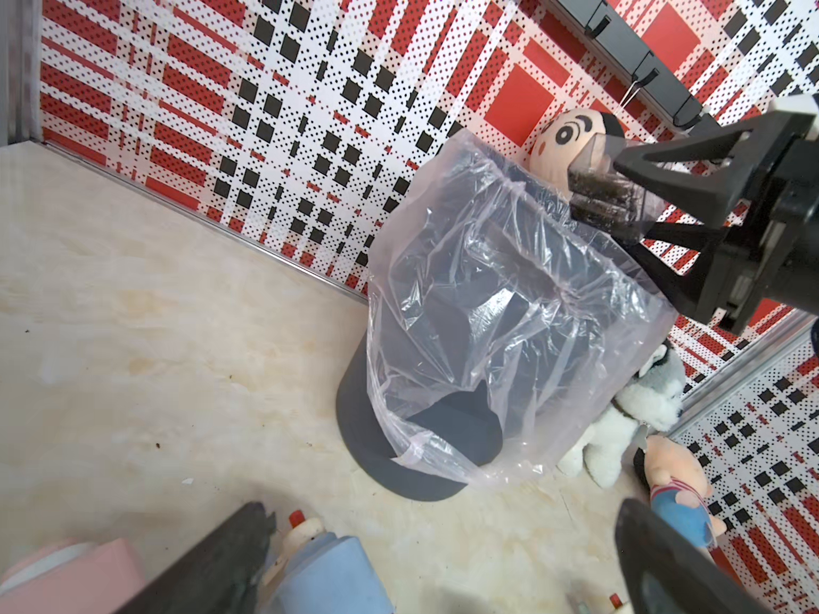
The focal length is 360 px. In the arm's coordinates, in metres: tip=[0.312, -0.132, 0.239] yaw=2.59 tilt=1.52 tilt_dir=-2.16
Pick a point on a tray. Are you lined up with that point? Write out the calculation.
Tray: pixel (601, 182)
Where the gripper would land if lowered straight down: below the image
Offset right in the image ~ 0.073 m
Offset up in the image ~ 0.202 m
Image right, in the arm's axes = (cos(yaw), sin(yaw)) = (cos(2.59), sin(2.59)) = (-0.852, 0.524)
Image up, in the arm's axes = (-sin(yaw), cos(yaw)) = (-0.524, -0.852)
Move = offset right * image right + offset up * image up = 0.073 * (-0.852, 0.524) + 0.202 * (-0.524, -0.852) = (-0.168, -0.134) m
Goal = tip + move = (0.312, -0.132) + (-0.168, -0.134) = (0.144, -0.266) m
Distance to move = sqrt((-0.168)**2 + (-0.134)**2) = 0.215 m
Lined up (within 0.02 m)? 0.215 >= 0.02, so no
